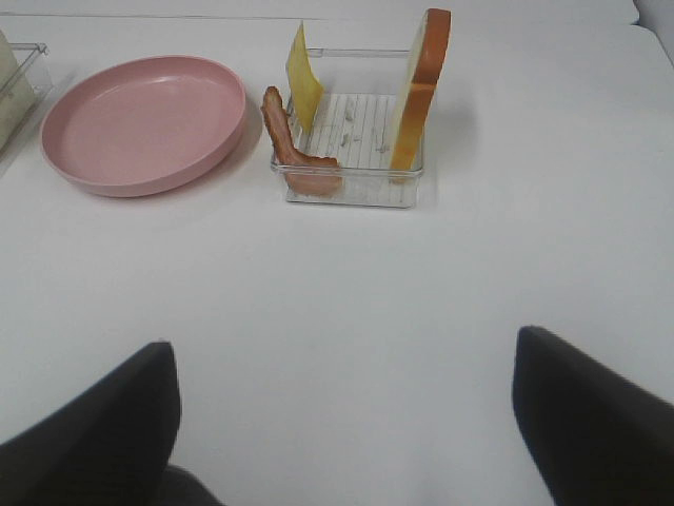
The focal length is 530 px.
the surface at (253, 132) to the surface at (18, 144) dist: 0.248 m
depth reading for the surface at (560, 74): 0.598 m
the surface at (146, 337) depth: 0.405 m
